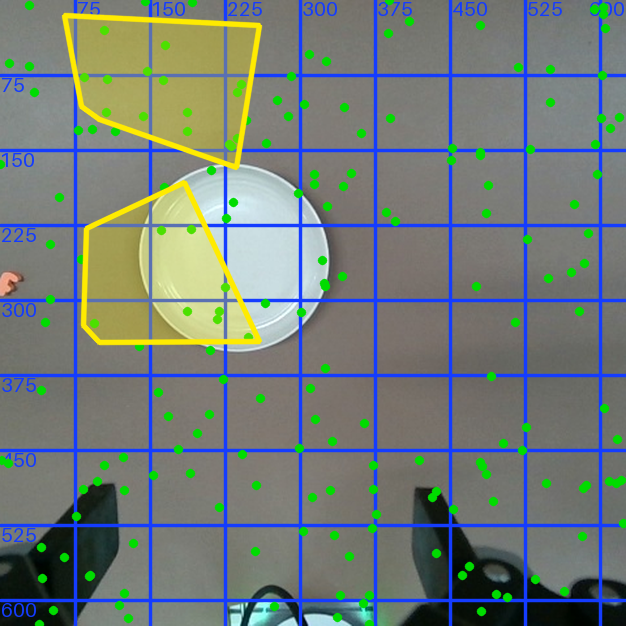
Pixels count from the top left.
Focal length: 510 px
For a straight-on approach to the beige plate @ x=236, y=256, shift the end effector 6 centimeters left and 8 centimeters up.
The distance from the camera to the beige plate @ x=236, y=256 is 55 centimeters.
